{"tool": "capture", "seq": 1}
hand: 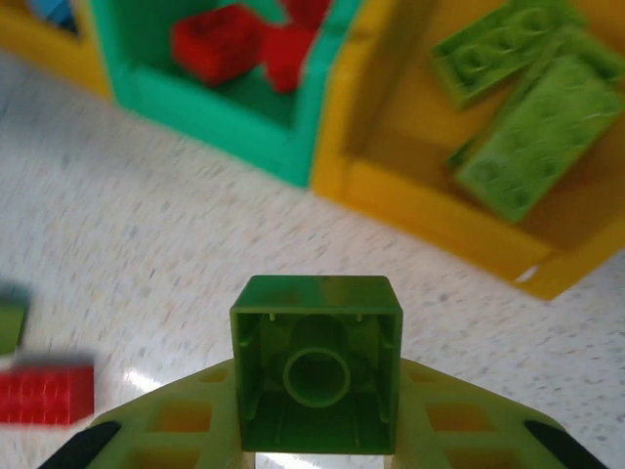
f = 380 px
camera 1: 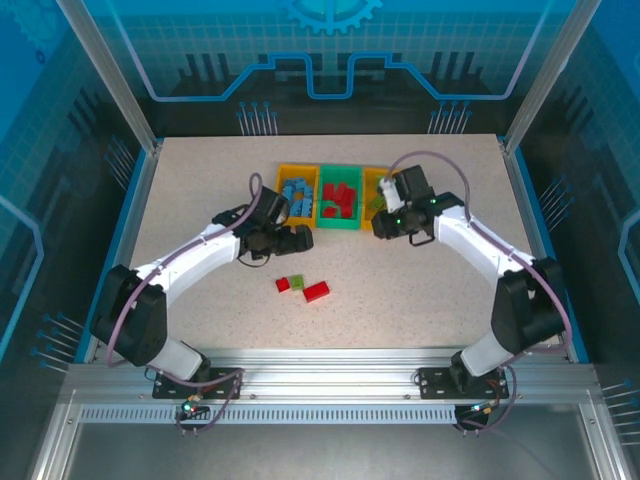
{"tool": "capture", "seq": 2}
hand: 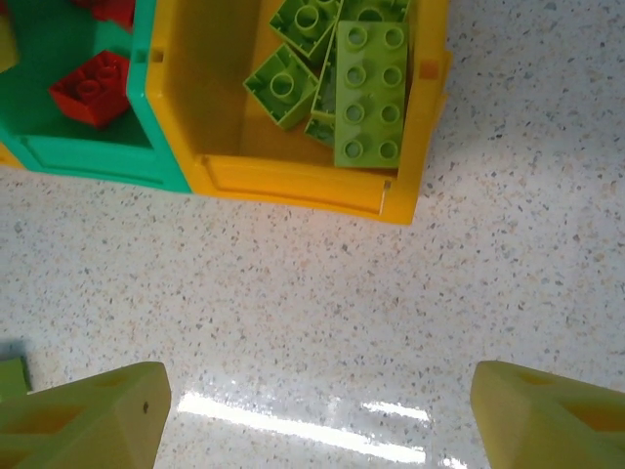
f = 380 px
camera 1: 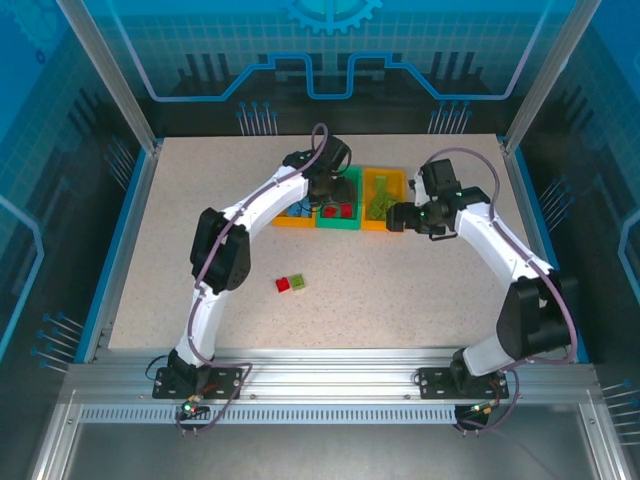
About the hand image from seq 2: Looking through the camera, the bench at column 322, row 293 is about 23 centimeters away.
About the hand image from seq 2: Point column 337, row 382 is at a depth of 23 centimeters.
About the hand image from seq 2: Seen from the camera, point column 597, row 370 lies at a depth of 19 centimeters.
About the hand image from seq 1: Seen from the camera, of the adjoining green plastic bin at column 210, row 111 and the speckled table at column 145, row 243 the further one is the speckled table.
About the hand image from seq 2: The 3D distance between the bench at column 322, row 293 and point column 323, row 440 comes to 9 centimeters.
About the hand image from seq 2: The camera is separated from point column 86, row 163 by 22 centimeters.
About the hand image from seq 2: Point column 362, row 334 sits 22 centimeters from the camera.
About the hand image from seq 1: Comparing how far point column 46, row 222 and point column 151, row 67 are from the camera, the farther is point column 46, row 222.
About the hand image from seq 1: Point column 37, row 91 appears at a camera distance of 26 centimeters.
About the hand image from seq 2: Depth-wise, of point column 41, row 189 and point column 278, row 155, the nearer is point column 278, row 155.
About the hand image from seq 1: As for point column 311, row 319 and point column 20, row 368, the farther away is point column 20, row 368.
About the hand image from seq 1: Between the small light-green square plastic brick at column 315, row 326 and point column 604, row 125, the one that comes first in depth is the small light-green square plastic brick at column 315, row 326.
